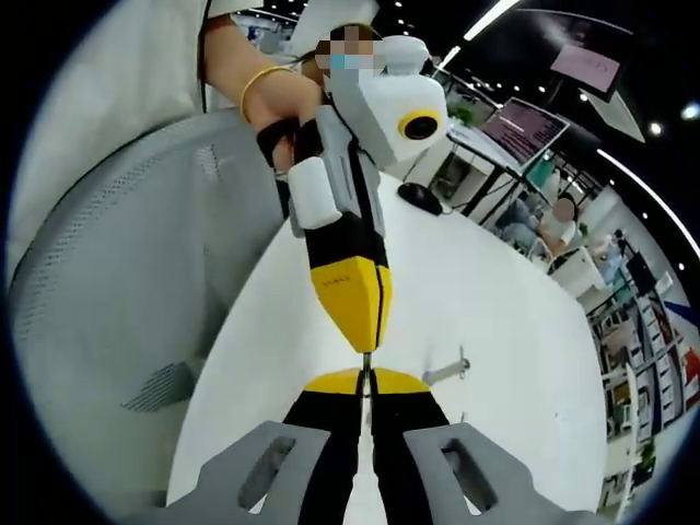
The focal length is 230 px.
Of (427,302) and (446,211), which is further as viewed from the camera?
(446,211)

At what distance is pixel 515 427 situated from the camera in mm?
229

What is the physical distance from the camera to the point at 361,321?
10.0cm

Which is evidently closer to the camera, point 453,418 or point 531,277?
point 453,418

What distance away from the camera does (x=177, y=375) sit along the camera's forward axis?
0.17 m

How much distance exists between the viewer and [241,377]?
168mm

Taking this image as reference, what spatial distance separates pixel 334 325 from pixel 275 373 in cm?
8.2

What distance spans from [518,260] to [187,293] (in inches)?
28.76

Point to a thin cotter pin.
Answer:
(368, 361)

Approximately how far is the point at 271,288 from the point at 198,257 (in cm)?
8.7

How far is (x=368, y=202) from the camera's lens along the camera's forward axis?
144 mm

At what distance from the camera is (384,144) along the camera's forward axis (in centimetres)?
13.8

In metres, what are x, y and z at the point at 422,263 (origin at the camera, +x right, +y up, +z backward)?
(0.098, 0.006, -0.363)

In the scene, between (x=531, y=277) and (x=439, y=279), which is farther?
(x=531, y=277)

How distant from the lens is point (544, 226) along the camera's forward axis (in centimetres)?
161.6

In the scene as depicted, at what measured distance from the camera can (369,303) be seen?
9.8 centimetres

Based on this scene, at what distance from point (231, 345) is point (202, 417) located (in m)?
0.08

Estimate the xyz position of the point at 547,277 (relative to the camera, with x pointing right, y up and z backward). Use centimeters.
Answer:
(64.4, -3.6, -61.5)
